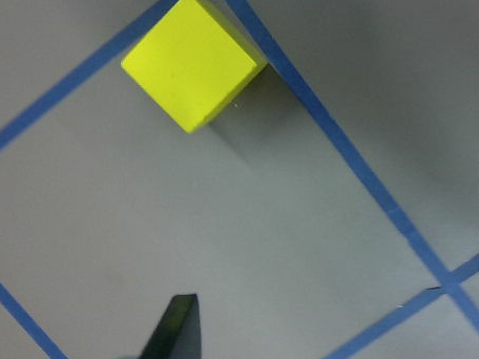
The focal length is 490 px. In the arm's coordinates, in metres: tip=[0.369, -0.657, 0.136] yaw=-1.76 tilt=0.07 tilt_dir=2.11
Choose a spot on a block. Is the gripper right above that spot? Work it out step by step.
Block: at (192, 62)
Spot straight below the gripper: (338, 187)
Offset right in the image ~ -0.070 m
Offset up in the image ~ 0.077 m
Image right, in the arm's axes = (cos(yaw), sin(yaw)) = (cos(-1.76), sin(-1.76)) = (-0.188, -0.982)
Image up, in the arm's axes = (-sin(yaw), cos(yaw)) = (0.982, -0.188)
Move = offset right * image right + offset up * image up = -0.070 * (-0.188, -0.982) + 0.077 * (0.982, -0.188) = (0.089, 0.054) m
Target = tip + move = (0.369, -0.657) + (0.089, 0.054) = (0.458, -0.603) m
Distance to move = sqrt(0.089**2 + 0.054**2) = 0.104 m
Lined up (within 0.02 m)? 0.104 >= 0.02, so no
